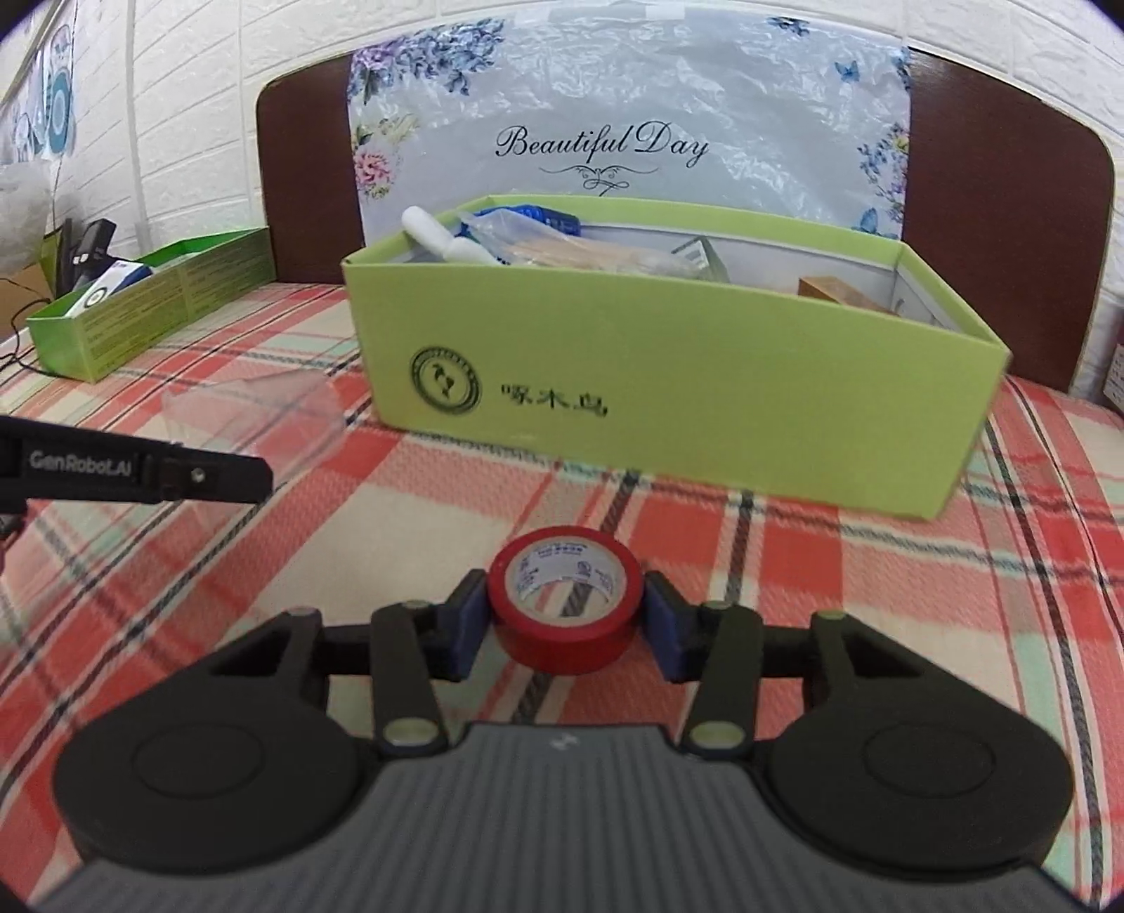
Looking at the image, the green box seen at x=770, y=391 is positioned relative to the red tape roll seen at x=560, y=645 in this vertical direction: up.
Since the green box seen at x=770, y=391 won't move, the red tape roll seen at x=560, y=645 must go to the right in the image to meet it.
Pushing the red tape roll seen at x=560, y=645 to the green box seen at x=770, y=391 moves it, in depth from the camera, farther
